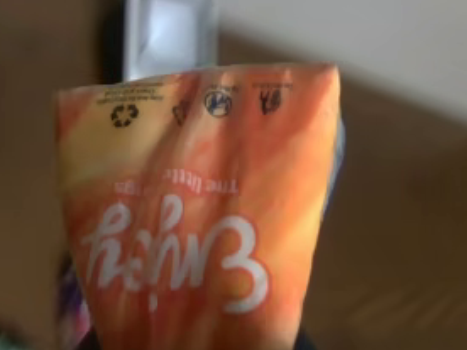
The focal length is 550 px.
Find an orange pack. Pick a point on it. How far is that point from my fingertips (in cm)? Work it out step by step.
Where the fingertips would meet: at (183, 344), depth ≈ 9.5 cm
Orange pack: at (193, 149), depth ≈ 8.2 cm
Ahead = object depth − fingertip depth = 8.2 − 9.5 = -1.3 cm
Right of the fingertips ≈ 0.2 cm
Down from the fingertips ≈ -3.4 cm
Straight-line distance = √(ahead² + right² + down²) = √((-1.3)² + 0.2² + (-3.4)²) = 3.6 cm
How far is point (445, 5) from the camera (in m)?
0.648
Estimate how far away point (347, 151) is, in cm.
71.2
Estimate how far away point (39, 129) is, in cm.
46.5
